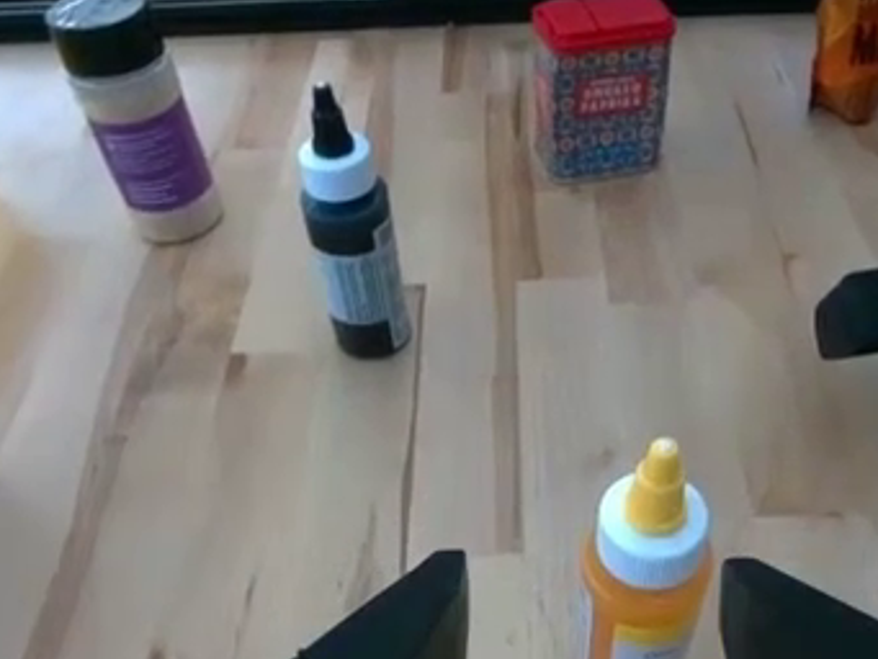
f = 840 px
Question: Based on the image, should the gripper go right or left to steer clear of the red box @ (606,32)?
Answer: left

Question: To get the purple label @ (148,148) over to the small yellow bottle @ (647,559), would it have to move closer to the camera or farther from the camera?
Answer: closer

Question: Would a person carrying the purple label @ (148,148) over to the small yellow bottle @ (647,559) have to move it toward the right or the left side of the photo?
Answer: right

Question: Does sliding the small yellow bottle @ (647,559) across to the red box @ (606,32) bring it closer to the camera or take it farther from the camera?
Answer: farther

